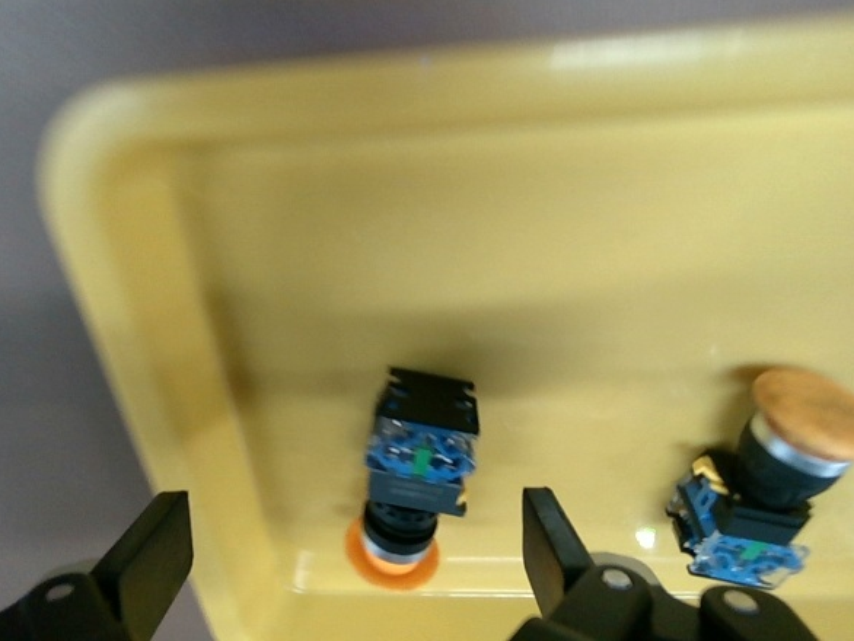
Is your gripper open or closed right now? My gripper is open, with a gap between its fingers.
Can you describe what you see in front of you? I see a yellow plastic tray with two push-button switch assemblies in it, each with black and blue parts and an orange or orange-brown cap. One is near the middle of the view and the other is towards the right. The dark fingers of my gripper show at the bottom of the view.
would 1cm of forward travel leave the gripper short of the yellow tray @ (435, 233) yes
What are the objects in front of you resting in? They are resting in a shiny yellow plastic tray.
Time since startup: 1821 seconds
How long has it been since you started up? 1821 seconds
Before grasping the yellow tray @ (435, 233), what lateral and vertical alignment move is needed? 2.5cm right and 7.6cm up.
